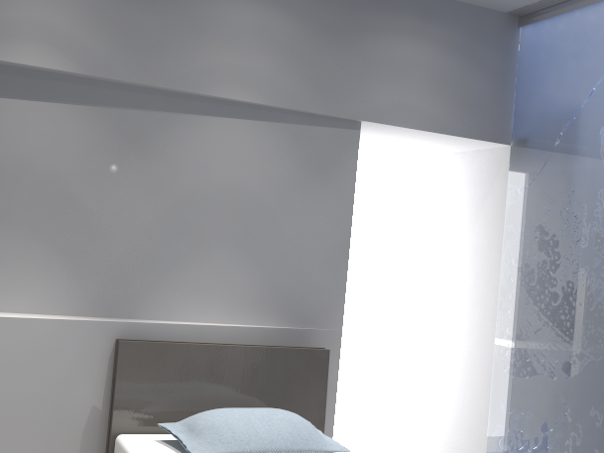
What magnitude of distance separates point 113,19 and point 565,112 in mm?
2316

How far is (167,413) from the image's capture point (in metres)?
4.00

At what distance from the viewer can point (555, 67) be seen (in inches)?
183

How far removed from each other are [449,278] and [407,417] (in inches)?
40.1

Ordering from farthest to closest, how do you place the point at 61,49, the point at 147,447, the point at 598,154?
the point at 598,154 > the point at 61,49 > the point at 147,447

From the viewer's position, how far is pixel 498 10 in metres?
4.93

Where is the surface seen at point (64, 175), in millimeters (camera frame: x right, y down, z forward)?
(-1083, -232, 4054)

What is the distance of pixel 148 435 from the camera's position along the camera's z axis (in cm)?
390

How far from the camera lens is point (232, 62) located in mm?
4292

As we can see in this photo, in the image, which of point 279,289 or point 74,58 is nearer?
point 74,58

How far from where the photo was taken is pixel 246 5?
432cm

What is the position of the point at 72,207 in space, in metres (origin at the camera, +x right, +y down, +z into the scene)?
(-1.05, -0.09, 4.07)

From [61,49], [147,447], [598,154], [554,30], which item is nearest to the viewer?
[147,447]

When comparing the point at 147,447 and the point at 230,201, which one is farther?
the point at 230,201

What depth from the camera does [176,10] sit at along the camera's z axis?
4175mm

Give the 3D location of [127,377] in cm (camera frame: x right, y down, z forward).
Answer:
(-77, 67, 394)

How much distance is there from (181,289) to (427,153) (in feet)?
7.05

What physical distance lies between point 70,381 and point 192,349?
21.6 inches

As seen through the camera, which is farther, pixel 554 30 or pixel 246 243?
pixel 554 30

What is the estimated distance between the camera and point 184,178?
14.0ft

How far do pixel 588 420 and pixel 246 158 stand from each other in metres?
2.08

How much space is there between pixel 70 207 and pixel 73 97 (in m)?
0.51

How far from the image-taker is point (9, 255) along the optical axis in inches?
156
